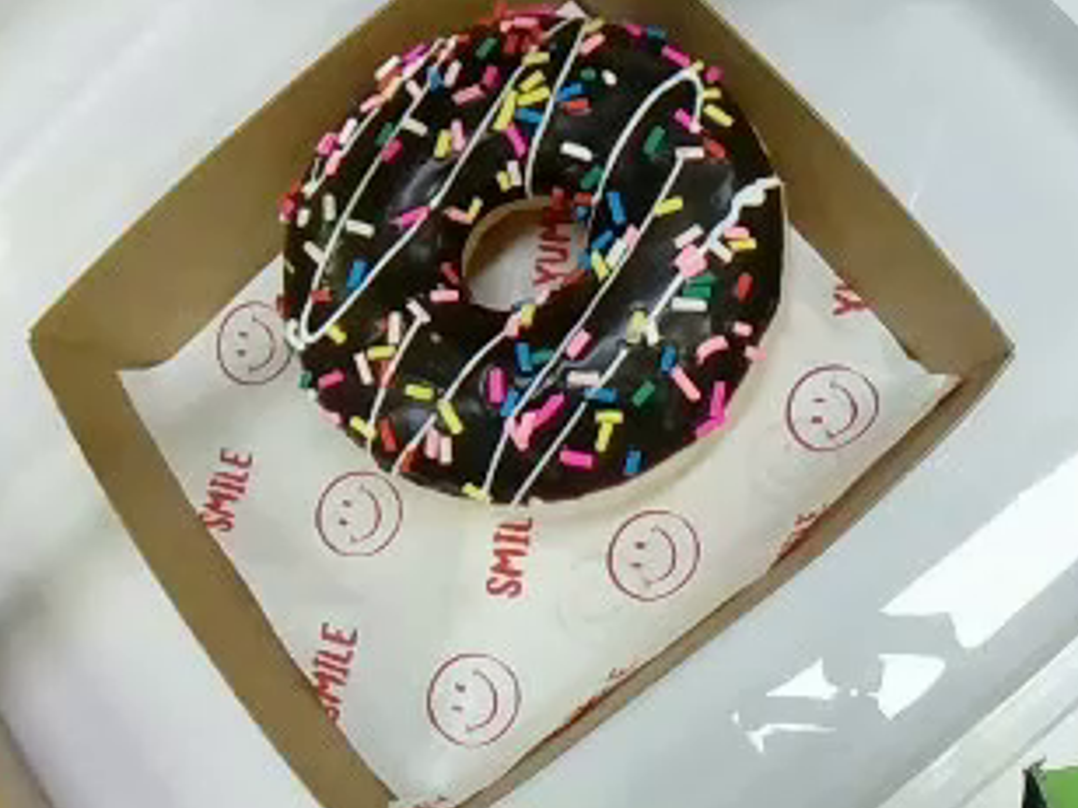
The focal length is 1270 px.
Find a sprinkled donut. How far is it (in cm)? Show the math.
Position in the image: (544, 400)
Edges: (304, 372), (761, 143)
Span in pixels = sqrt((761 - 304)^2 + (372 - 143)^2) = 511 px
Actual span: about 9.1 cm
Depth = focal length * actual span / span in pixels = 1270 * 9.1 / 511 = 22.6 cm
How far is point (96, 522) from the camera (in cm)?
26.4
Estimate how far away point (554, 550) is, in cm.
24.6
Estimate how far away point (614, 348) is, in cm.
21.1
